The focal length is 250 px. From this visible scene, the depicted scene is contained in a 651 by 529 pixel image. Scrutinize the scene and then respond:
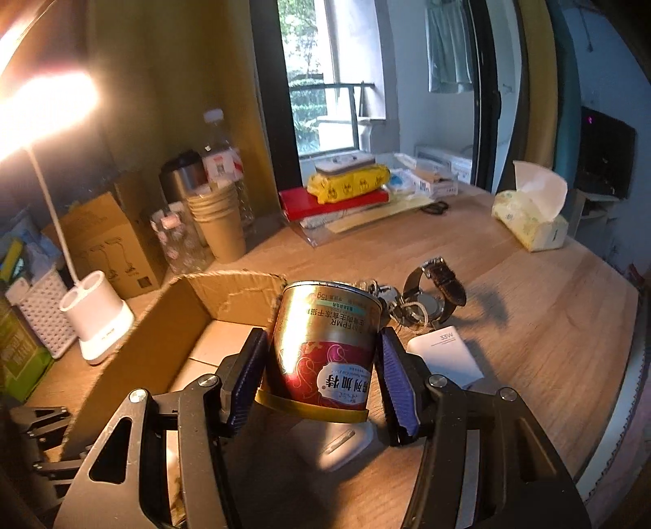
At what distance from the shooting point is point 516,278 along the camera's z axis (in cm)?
24.7

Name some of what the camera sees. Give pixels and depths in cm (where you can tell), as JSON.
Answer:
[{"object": "white power bank", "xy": [443, 358], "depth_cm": 16.4}, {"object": "white case", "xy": [341, 443], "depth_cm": 13.3}, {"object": "tissue pack", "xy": [529, 219], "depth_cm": 27.0}, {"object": "wristwatch", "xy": [435, 293]}]

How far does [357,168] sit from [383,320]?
26.2cm

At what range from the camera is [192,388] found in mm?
68

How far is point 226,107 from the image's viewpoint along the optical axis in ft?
1.082

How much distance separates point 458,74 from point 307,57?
1.517 m

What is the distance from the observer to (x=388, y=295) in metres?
0.261

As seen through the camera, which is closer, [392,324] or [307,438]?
[307,438]

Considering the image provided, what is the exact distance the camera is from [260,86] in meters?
0.416

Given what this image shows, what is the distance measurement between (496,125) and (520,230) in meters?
0.767

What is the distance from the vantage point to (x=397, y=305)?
245 mm

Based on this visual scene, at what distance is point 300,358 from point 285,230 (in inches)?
13.78

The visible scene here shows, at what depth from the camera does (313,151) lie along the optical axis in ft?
7.554

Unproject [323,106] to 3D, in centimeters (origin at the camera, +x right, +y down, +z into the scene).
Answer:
(1.6, -152.5, 205.9)

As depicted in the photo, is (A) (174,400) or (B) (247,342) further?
(B) (247,342)

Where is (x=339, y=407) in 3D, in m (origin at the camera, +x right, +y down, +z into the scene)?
(0.007, 0.056, 0.087)

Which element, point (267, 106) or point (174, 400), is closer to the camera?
point (174, 400)

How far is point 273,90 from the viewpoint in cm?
43.1
